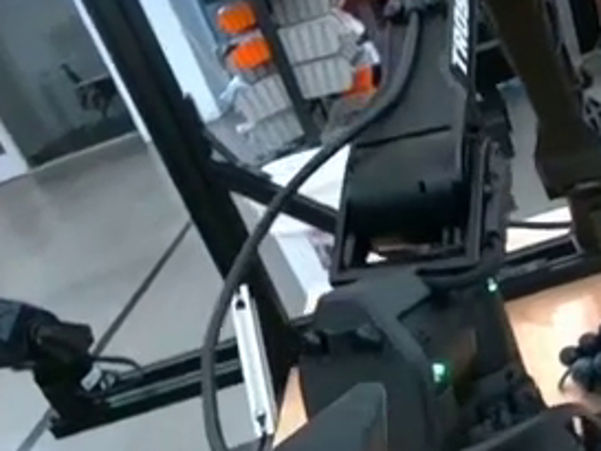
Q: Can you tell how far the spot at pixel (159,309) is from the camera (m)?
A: 3.35 m
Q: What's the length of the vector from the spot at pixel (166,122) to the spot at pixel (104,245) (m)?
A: 3.88 m
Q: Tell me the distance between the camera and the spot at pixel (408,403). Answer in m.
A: 0.27 m
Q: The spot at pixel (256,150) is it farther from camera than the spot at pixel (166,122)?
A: Yes
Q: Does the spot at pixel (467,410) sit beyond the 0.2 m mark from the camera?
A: Yes
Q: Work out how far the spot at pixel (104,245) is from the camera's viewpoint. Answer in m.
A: 4.43 m
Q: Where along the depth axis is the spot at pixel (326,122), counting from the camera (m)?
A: 2.86 m
